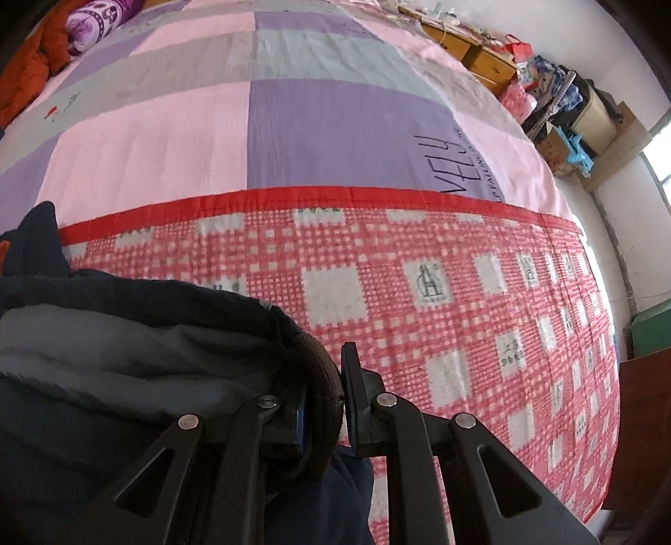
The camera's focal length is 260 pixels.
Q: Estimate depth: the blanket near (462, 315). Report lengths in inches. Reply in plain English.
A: The blanket near (462, 315) sits about 7.6 inches away.
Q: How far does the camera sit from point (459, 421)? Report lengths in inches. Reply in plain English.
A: Looks like 2.5 inches.
